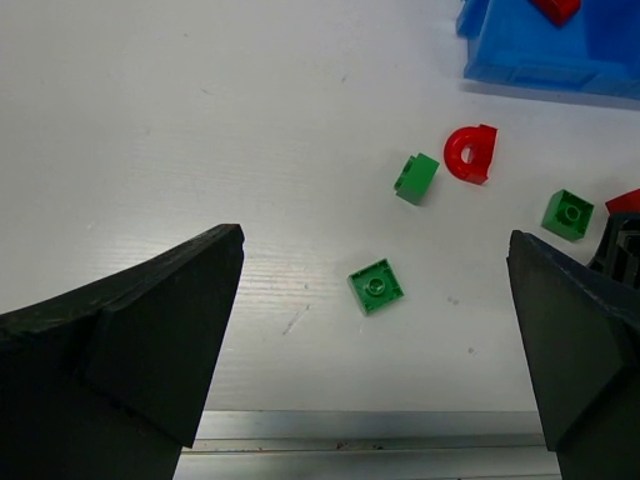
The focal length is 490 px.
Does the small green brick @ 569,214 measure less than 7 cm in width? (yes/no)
Yes

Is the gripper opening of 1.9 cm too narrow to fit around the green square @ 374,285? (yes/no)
Yes

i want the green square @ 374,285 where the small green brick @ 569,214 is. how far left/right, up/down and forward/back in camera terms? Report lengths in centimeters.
16.7 cm right / 5.2 cm up / 4.4 cm forward

